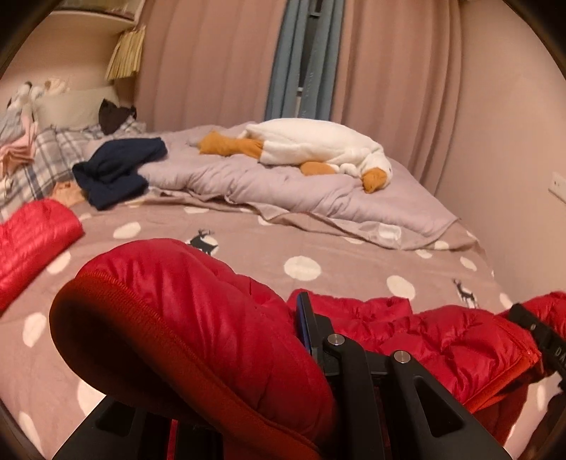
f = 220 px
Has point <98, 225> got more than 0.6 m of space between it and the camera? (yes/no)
no
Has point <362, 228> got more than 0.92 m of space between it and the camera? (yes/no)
no
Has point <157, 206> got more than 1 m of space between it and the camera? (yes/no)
no
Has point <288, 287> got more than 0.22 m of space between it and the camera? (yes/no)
yes
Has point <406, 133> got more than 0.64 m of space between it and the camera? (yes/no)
yes
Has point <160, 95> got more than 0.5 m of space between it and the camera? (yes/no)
yes
